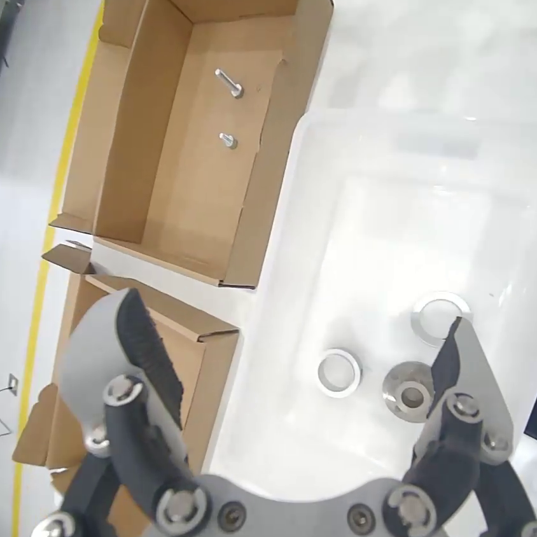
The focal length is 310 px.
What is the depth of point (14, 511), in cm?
204.8
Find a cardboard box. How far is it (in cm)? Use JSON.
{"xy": [180, 202], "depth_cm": 40.0}
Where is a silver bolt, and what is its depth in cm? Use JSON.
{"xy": [237, 90], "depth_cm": 35.0}
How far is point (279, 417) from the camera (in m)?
0.345
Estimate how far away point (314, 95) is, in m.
0.322
